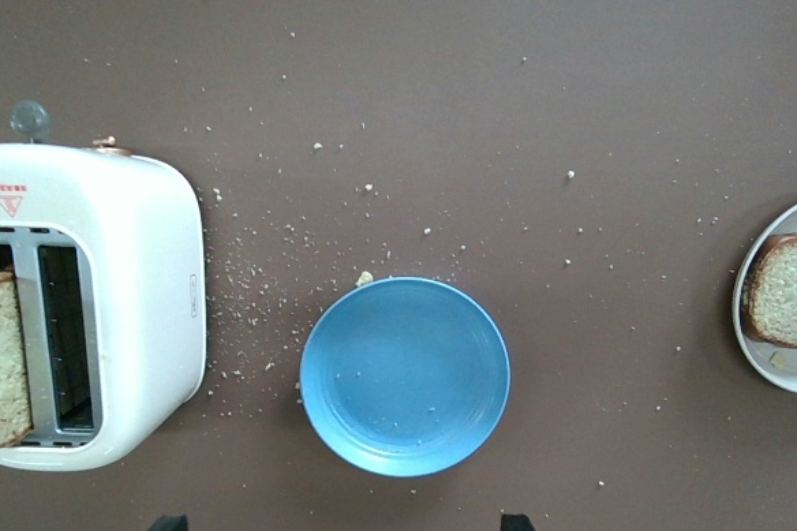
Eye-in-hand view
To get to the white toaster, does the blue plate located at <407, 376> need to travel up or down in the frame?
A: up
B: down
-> A
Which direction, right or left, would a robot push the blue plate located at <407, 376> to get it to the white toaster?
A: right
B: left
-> B
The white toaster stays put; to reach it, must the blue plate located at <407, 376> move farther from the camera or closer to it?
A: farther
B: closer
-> B
